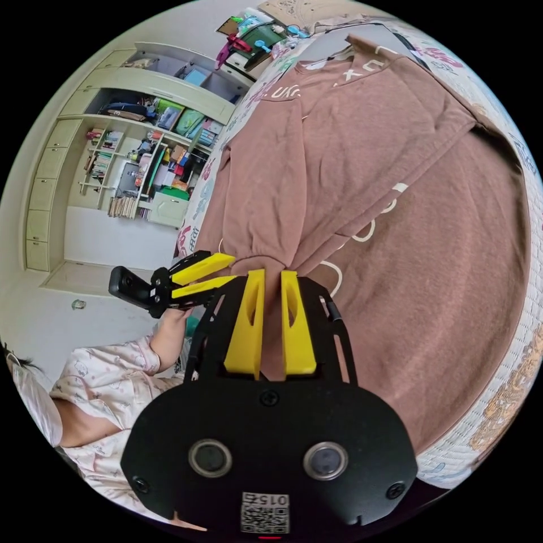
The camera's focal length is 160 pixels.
[INFO] camera-to-point at (316, 243) distance: 6.6 inches
[INFO] depth reading for the point at (203, 152): 69.0 inches
[INFO] the point at (274, 165)-the point at (405, 359) closer to camera: the point at (405, 359)
[INFO] sensor-to-point at (151, 203) distance: 68.8 inches
[INFO] the point at (309, 254)/the point at (162, 176) closer to camera: the point at (309, 254)
[INFO] the point at (274, 165) / the point at (151, 203) distance: 95.9 inches
